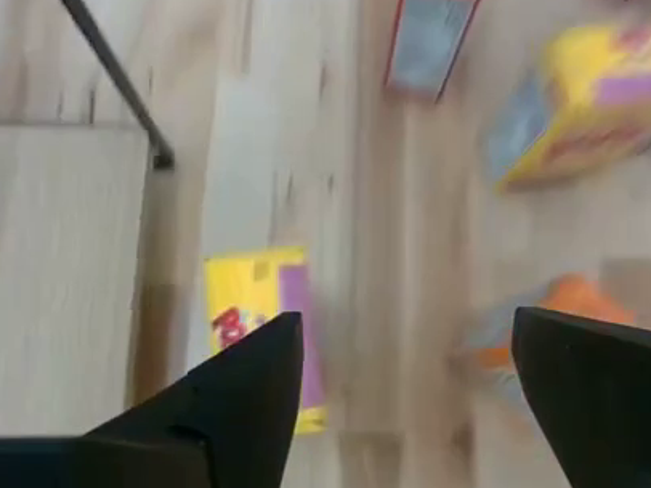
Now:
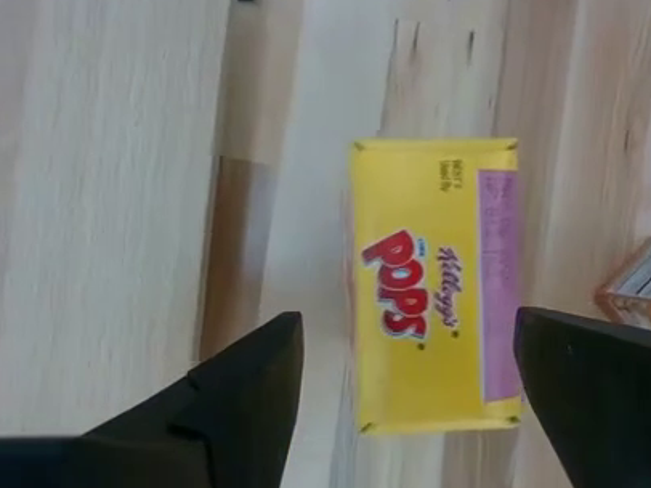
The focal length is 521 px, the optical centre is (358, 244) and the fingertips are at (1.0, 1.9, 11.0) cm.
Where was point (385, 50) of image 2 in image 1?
[268, 194]
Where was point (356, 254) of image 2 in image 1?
[209, 325]
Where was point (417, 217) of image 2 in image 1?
[242, 297]
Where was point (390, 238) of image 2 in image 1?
[226, 312]
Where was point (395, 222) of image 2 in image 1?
[228, 301]
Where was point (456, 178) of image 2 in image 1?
[265, 272]
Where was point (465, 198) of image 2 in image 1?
[271, 283]
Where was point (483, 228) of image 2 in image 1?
[283, 300]
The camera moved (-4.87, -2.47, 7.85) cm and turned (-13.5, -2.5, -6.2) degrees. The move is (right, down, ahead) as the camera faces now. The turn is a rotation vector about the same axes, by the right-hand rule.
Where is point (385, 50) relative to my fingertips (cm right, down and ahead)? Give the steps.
Same point in image 1: (268, 194)
Lens distortion: small
With the camera's turn undone = (268, 194) rotated by (13.5, 2.5, 6.2) degrees = (300, 57)
Parallax in x = 300 - 385 = -85 px
Pixels from centre = 300 - 358 = -58 px
Depth = (focal length * move right - pixels from centre * move ahead) / parallax = (521 * (-4.87) - (-58) * 7.85) / (-85) = (-2537.27 - (-455.3)) / (-85) = -2081.97 / (-85) = 24.5 cm
Right of the camera = (x - centre x) * depth / focal length = (385 - 358) * 24.5 / 521 = 1.3 cm
Down from the camera = (y - centre y) * depth / focal length = (50 - 244) * 24.5 / 521 = -9.1 cm
Offset = (right, down, depth) - fingertips = (1.3, -9.1, 24.5) - (1.0, 1.9, 11.0) = (0.3, -11.0, 13.5) cm
If I closed now, would that point be between the fingertips? no
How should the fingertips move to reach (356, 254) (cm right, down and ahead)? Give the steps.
Same point in image 1: (209, 325)
Lens distortion: small
With the camera's turn undone = (209, 325) rotated by (13.5, 2.5, 6.2) degrees = (233, 186)
Parallax in x = 233 - 356 = -123 px
Pixels from centre = 233 - 358 = -125 px
Depth = (focal length * move right - pixels from centre * move ahead) / parallax = (521 * (-4.87) - (-125) * 7.85) / (-123) = (-2537.27 - (-981.25)) / (-123) = -1556.02 / (-123) = 12.7 cm
Right of the camera = (x - centre x) * depth / focal length = (356 - 358) * 12.7 / 521 = 0.0 cm
Down from the camera = (y - centre y) * depth / focal length = (254 - 244) * 12.7 / 521 = 0.2 cm
Offset = (right, down, depth) - fingertips = (0.0, 0.2, 12.7) - (1.0, 1.9, 11.0) = (-1.0, -1.7, 1.7) cm
If I closed now, would that point be between the fingertips? no
